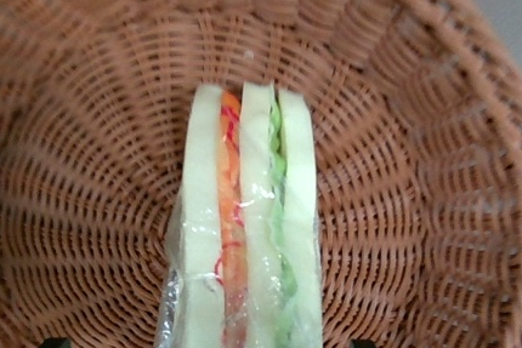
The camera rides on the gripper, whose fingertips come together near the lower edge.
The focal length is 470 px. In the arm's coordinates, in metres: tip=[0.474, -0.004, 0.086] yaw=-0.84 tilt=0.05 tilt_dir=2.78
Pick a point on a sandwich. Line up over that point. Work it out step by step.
Sandwich: at (244, 300)
Going straight down, the gripper lands at: (213, 347)
Error right in the image: about 0.012 m
Error up in the image: about 0.022 m
Image right, in the arm's axes = (cos(yaw), sin(yaw)) = (cos(-0.84), sin(-0.84)) = (0.667, -0.745)
Image up, in the arm's axes = (-sin(yaw), cos(yaw)) = (0.745, 0.667)
Move = error right * image right + error up * image up = 0.012 * (0.667, -0.745) + 0.022 * (0.745, 0.667) = (0.024, 0.006) m
Goal = tip + move = (0.474, -0.004) + (0.024, 0.006) = (0.498, 0.002) m
Distance to move = sqrt(0.024^2 + 0.006^2) = 0.025 m
Lined up before moving (within 0.02 m)? 0.025 >= 0.02, so no
